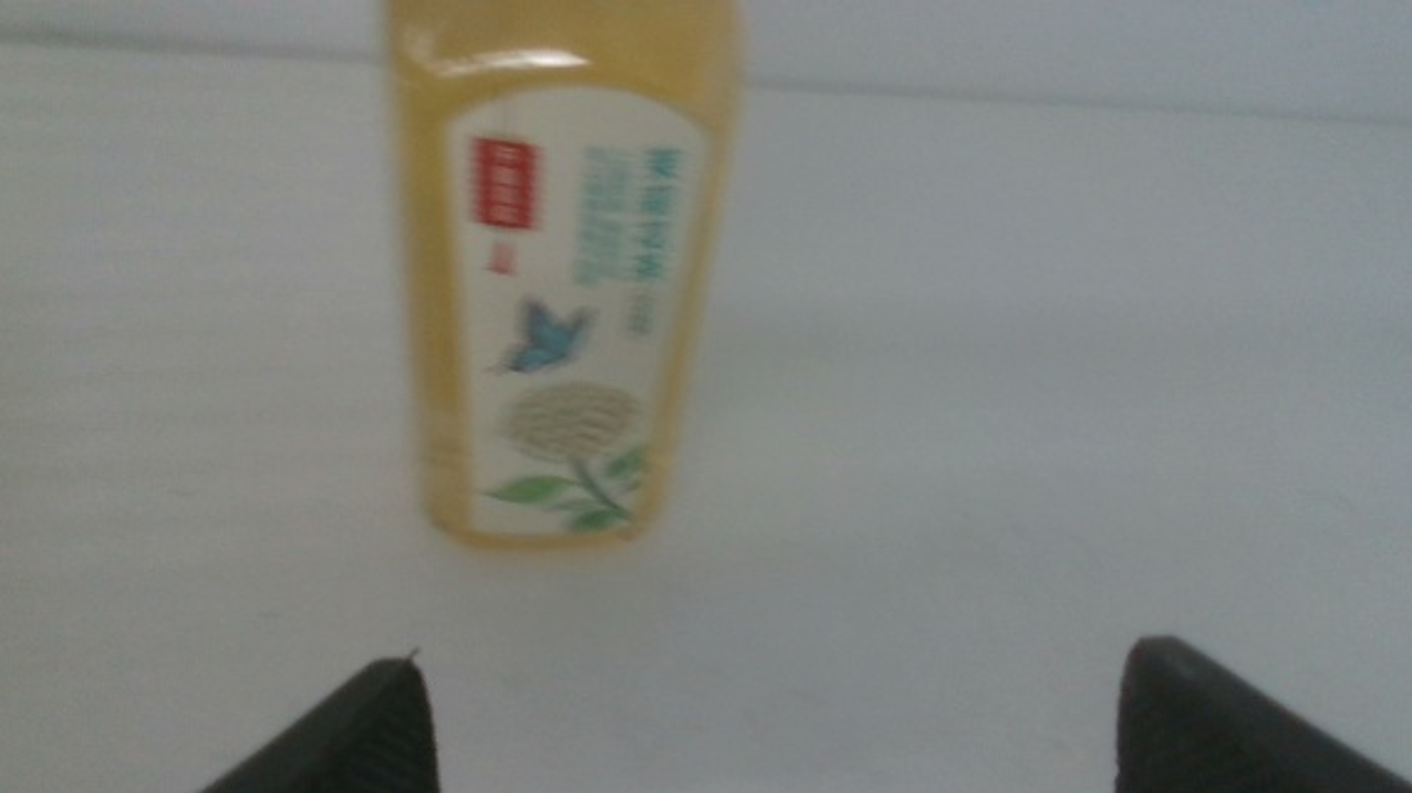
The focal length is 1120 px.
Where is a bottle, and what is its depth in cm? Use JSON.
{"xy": [563, 273], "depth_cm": 20.1}
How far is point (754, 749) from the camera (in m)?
0.253
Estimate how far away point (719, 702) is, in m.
0.259
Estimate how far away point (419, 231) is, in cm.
20.1
